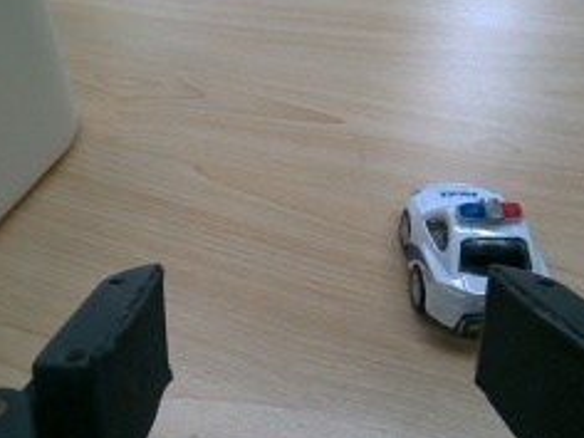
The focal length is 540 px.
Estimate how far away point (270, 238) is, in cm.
21.7
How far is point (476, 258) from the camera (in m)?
0.176
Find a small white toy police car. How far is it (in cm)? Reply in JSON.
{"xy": [463, 233], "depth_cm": 17.4}
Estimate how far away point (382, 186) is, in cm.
23.4
